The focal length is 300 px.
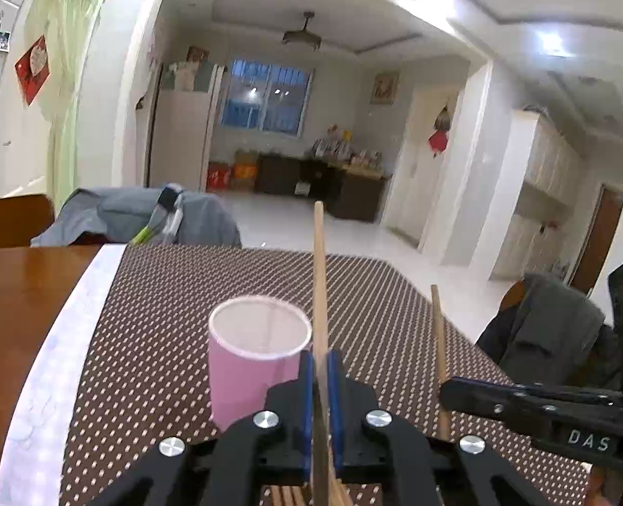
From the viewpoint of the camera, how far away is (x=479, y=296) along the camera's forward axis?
2.37m

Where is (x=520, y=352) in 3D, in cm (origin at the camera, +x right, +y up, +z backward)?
(51.3, -23.0, -58.0)

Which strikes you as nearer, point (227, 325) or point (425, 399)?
point (227, 325)

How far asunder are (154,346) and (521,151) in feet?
10.95

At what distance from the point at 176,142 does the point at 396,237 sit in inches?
110.89

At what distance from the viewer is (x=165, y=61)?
272.1 cm

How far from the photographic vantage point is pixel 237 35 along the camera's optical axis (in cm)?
349.5

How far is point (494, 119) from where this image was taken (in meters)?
2.42

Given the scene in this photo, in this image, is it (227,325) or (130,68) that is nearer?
(227,325)

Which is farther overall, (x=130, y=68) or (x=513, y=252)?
(x=513, y=252)

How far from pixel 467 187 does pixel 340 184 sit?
1.53 meters

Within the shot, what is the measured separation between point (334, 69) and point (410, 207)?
2.55 meters

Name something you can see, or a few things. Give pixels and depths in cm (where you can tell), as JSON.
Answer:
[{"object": "dotted table", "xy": [167, 348], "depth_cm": 30.3}, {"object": "pink cup", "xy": [255, 348]}]

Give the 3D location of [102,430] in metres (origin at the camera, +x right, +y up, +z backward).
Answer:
(-0.184, -0.148, -0.181)

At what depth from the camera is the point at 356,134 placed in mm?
4423

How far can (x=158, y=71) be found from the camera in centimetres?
255.4

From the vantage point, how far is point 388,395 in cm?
30.2

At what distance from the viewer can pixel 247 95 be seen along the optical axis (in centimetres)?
395.7
